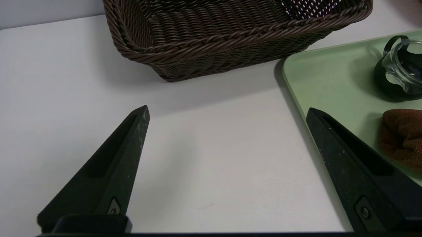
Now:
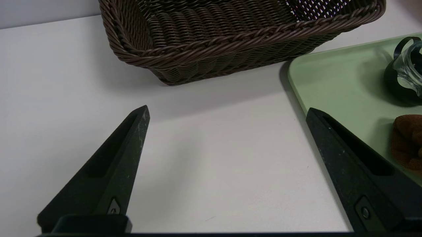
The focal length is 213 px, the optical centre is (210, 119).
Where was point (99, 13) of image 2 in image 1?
[103, 13]
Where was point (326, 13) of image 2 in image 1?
[318, 13]
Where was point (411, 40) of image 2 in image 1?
[399, 38]
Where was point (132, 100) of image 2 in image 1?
[133, 97]
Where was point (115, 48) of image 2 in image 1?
[118, 46]
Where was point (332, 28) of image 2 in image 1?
[321, 27]
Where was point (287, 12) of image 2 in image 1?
[282, 11]
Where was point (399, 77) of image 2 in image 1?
[388, 74]
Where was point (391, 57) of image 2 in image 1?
[381, 55]
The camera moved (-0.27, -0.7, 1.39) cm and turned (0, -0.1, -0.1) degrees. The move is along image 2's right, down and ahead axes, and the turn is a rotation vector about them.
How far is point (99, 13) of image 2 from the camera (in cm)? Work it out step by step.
In image 1: (103, 13)
Lens distortion: small
With the camera's turn undone = (103, 13) rotated by (0, 0.1, 0.1) degrees = (104, 13)
Disparity in x = 104 − 99 = 5 px, too small to triangulate
Depth ≈ 35.3 cm
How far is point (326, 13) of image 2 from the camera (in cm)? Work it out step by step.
In image 1: (318, 13)
Lens distortion: small
With the camera's turn undone = (318, 13) rotated by (0, 0.1, 0.1) degrees = (319, 13)
Disparity in x = 319 − 326 = -7 px, too small to triangulate
Depth ≈ 28.7 cm
